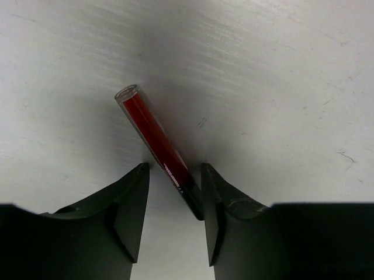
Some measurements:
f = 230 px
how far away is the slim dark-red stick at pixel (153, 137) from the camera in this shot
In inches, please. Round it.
5 in
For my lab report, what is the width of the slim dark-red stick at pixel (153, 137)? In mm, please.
13 mm
